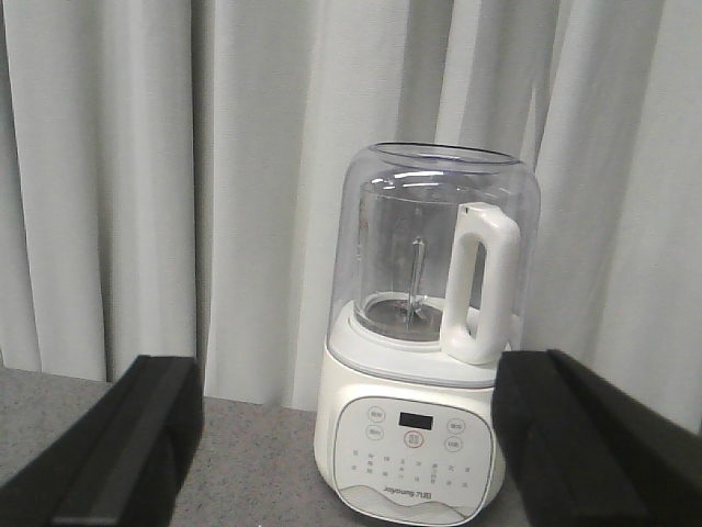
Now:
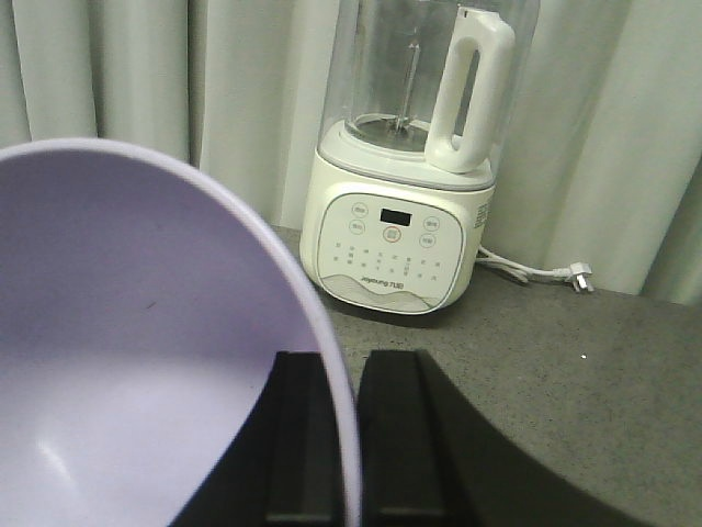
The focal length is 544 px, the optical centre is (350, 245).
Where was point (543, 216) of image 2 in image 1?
hidden
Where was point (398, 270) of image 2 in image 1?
[424, 478]
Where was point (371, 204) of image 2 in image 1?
[388, 408]
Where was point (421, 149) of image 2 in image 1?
[437, 338]
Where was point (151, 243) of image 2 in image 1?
out of view
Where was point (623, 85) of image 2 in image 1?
[635, 250]
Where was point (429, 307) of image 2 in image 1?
[463, 518]
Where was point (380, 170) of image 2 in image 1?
[395, 370]
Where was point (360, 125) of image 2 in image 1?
[370, 311]
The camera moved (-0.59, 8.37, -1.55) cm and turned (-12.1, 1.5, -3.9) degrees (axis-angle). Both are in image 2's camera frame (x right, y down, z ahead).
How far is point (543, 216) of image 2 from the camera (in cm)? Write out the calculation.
Same point in image 1: hidden, so can't triangulate
Depth by eye ≈ 73.0 cm
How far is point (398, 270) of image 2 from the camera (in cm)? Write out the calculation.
Same point in image 1: (424, 478)
Lens distortion: small
With the camera's turn undone = (424, 478) rotated by (12.1, -1.5, 3.9) degrees = (394, 355)
Parallax in y = 355 - 270 = 85 px
Pixels from centre = 355 - 245 = 110 px
Depth = (focal length · move down - pixels from centre · move ahead) / parallax = (544 · 8.37 - 110 · (-1.55)) / 85 = (4553.28 - (-170.5)) / 85 = 4723.78 / 85 = 55.6 cm
